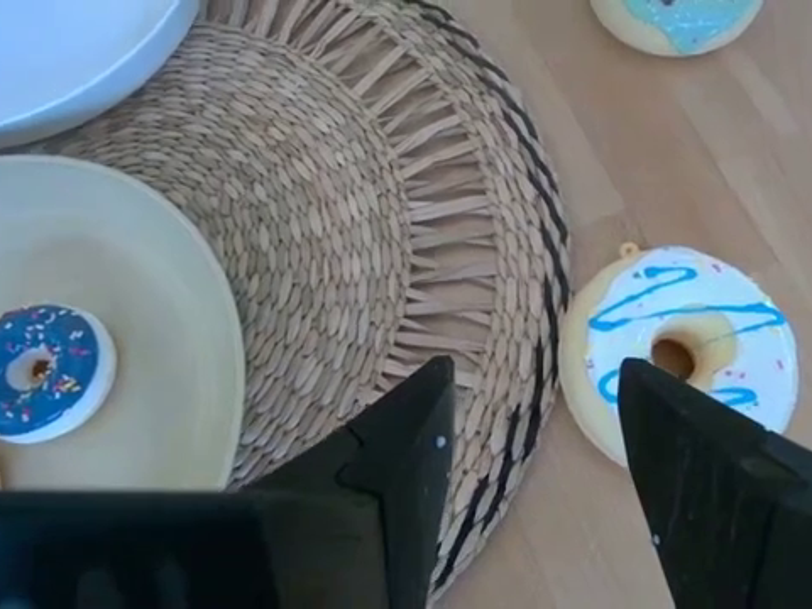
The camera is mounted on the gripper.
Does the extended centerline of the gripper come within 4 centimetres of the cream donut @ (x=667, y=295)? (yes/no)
No
